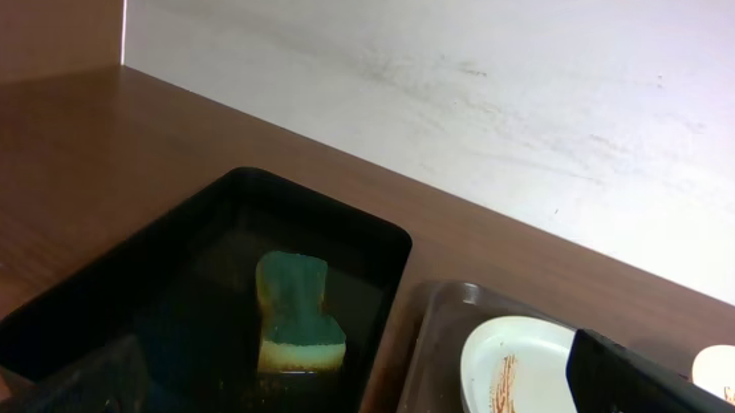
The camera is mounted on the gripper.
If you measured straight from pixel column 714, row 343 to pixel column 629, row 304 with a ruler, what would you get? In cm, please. 9.8 cm.
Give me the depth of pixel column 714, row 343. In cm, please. 49.6 cm.
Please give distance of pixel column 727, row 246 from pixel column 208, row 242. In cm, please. 64.5 cm.
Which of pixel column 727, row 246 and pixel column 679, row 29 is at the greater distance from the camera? Pixel column 727, row 246.
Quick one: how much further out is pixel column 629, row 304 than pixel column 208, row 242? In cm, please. 13.7 cm.
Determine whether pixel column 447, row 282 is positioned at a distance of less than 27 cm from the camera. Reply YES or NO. NO.
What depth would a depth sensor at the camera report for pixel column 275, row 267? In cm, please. 33.2 cm.
